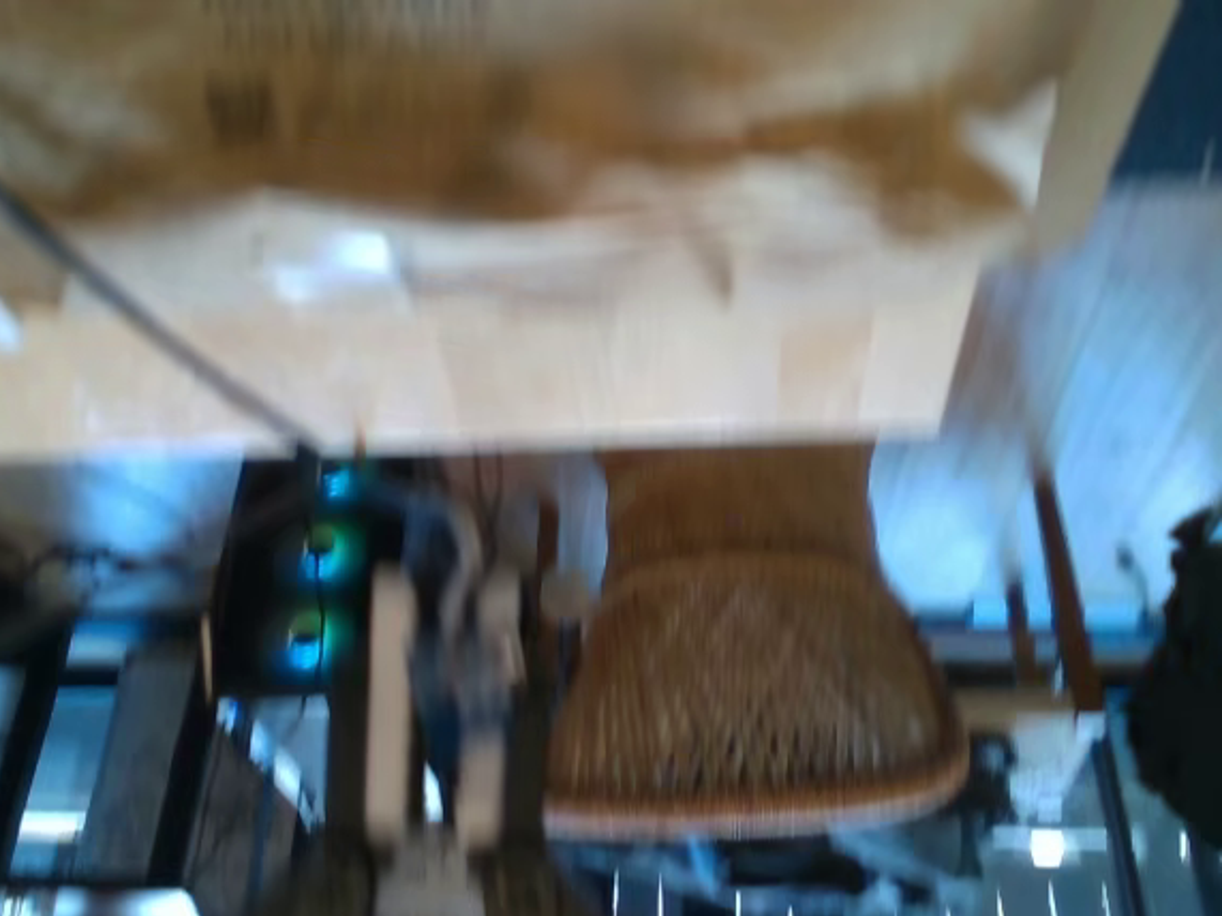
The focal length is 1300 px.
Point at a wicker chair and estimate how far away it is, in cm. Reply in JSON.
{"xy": [750, 664], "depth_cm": 146.6}
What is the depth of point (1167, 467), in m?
1.946
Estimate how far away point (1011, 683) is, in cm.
196.7
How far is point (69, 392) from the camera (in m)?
0.695
